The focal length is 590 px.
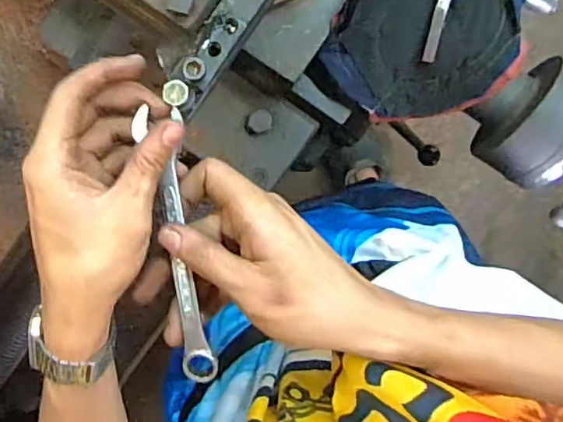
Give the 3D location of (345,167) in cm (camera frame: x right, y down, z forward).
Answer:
(13.2, -9.9, 136.0)

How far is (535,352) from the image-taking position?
0.36 meters

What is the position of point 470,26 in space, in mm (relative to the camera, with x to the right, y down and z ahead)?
(158, -160, 547)

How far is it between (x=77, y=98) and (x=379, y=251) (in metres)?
0.30

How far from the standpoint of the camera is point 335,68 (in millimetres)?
540

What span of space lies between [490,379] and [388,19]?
0.32 metres

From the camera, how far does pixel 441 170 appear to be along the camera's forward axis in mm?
1508

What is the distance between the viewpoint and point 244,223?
0.31m

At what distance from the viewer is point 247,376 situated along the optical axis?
43.9cm

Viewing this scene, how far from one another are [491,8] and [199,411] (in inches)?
16.37

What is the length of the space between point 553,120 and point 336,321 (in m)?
0.33

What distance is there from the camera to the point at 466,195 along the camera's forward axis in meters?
1.51

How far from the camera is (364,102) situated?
1.838 ft

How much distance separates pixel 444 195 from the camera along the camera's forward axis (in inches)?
59.85

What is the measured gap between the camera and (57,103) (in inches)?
11.14

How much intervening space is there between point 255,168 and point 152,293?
0.27 meters

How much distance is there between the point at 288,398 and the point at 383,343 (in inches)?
3.48

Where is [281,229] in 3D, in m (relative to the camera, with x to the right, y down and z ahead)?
(-0.002, 0.009, 0.311)
